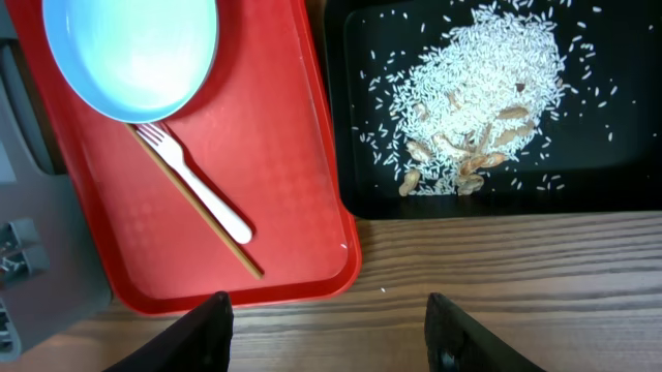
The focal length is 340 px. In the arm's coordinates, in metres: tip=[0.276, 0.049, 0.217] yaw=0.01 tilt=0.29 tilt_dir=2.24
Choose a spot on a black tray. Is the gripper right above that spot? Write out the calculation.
Black tray: at (607, 169)
Spot straight below the gripper: (372, 175)
Offset right in the image ≈ 0.189 m
Offset up in the image ≈ 0.013 m
Image right, in the arm's axes = (cos(yaw), sin(yaw)) = (cos(0.01), sin(0.01)) = (1.000, 0.010)
Image up, in the arm's axes = (-sin(yaw), cos(yaw)) = (-0.010, 1.000)
Move = offset right · image right + offset up · image up = 0.189 · (1.000, 0.010) + 0.013 · (-0.010, 1.000) = (0.189, 0.015) m
Goal = tip + move = (0.276, 0.049) + (0.189, 0.015) = (0.465, 0.064) m
Length of the move = √(0.189² + 0.015²) = 0.190 m
Lined up (within 0.02 m)? 0.190 ≥ 0.02, so no
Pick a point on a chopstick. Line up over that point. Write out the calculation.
Chopstick: at (210, 220)
Spot straight below the gripper: (372, 175)
Offset right in the image ≈ -0.167 m
Offset up in the image ≈ -0.054 m
Image right, in the arm's axes = (cos(yaw), sin(yaw)) = (cos(0.01), sin(0.01)) = (1.000, 0.010)
Image up, in the arm's axes = (-sin(yaw), cos(yaw)) = (-0.010, 1.000)
Move = offset right · image right + offset up · image up = -0.167 · (1.000, 0.010) + (-0.054) · (-0.010, 1.000) = (-0.166, -0.056) m
Goal = tip + move = (0.276, 0.049) + (-0.166, -0.056) = (0.110, -0.007) m
Length of the move = √((-0.166)² + (-0.056)²) = 0.175 m
Lined up to begin with (within 0.02 m)? 0.175 ≥ 0.02, so no
